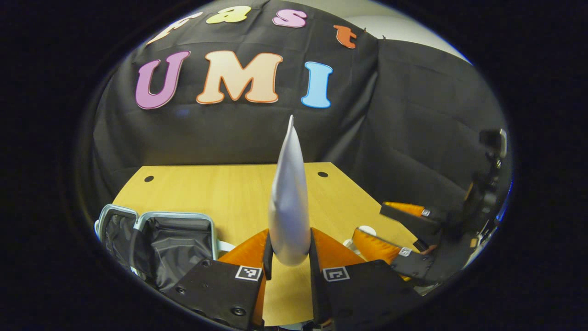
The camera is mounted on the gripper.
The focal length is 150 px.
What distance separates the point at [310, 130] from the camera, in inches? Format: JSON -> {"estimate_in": 27.7}
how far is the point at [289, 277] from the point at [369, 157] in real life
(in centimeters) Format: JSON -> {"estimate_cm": 83.3}
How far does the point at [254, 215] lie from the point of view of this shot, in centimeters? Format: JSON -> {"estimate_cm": 40.1}
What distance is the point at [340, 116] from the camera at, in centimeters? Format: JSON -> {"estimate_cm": 72.6}
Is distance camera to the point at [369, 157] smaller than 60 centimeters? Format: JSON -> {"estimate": false}
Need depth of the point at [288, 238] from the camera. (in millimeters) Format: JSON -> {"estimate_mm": 93}
